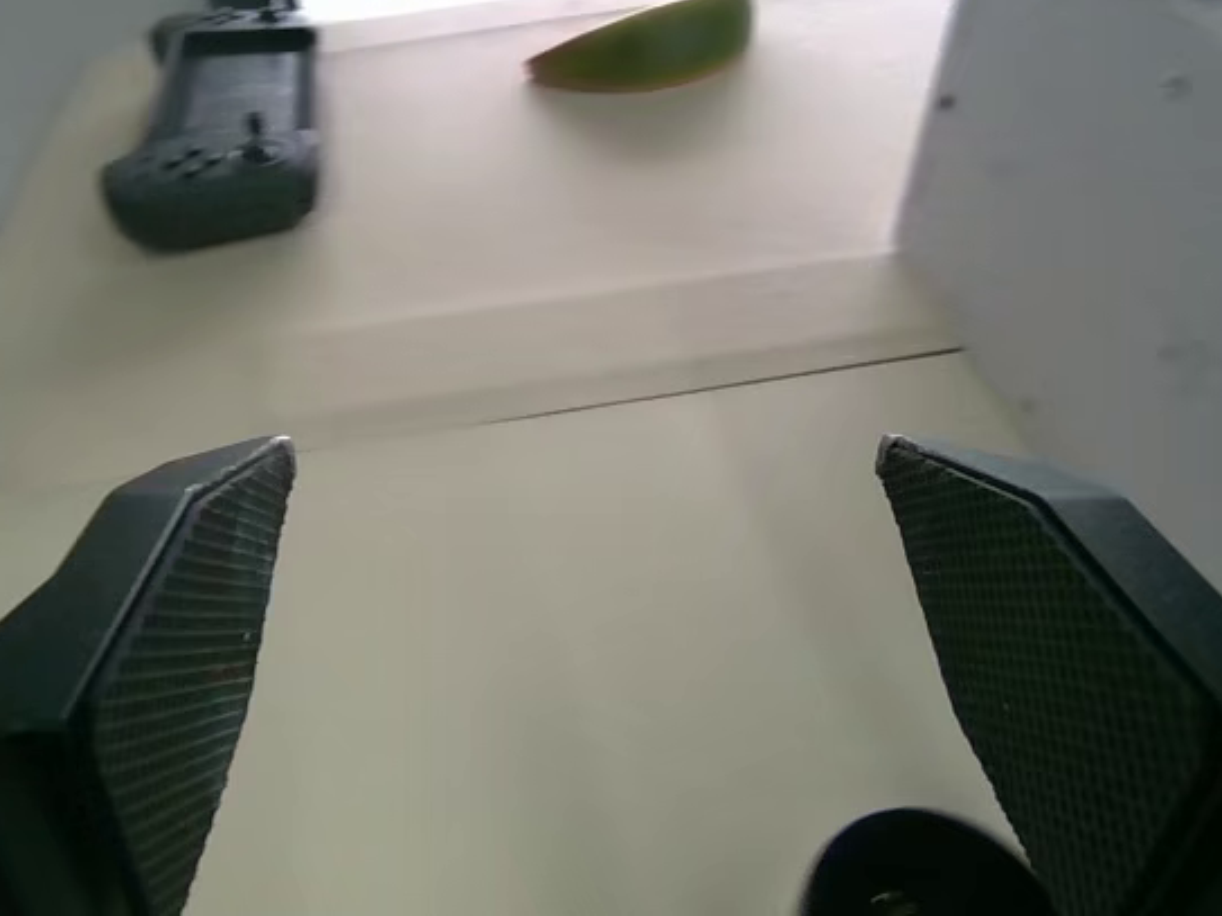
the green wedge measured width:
0.039 metres.
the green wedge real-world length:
0.122 metres.
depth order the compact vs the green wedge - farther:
The green wedge.
